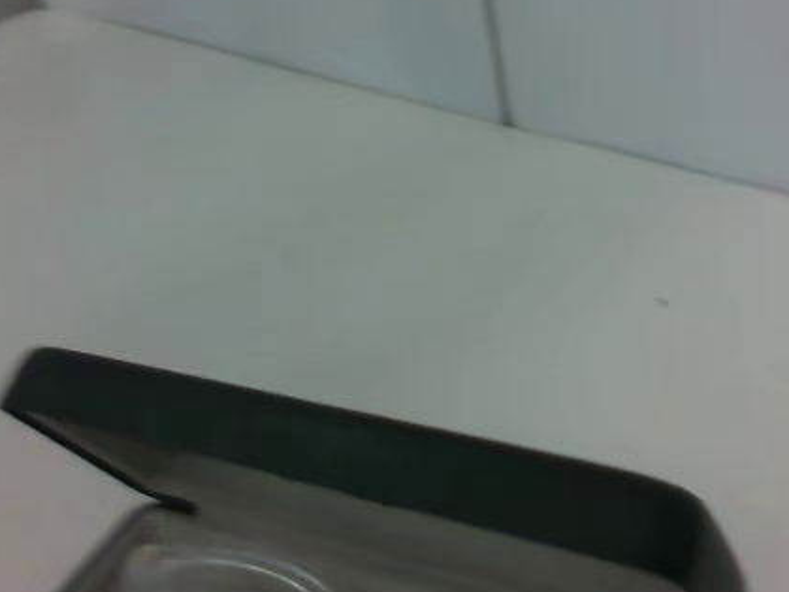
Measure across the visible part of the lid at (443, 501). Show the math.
Physical span ≈ 16.4 cm
Edges: (15, 374), (742, 591)
Apparent span = √((742 − 15)² + (591 − 374)²) = 759 px
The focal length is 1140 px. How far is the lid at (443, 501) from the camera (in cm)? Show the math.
Depth = focal length × physical span / apparent span = 1140 × 16.4 / 759 = 24.6 cm
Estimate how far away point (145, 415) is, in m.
0.241
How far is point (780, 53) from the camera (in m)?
0.366
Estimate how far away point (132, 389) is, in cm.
24.6
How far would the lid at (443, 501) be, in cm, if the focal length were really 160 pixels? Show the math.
Depth = focal length × physical span / apparent span = 160 × 16.4 / 759 = 3.5 cm
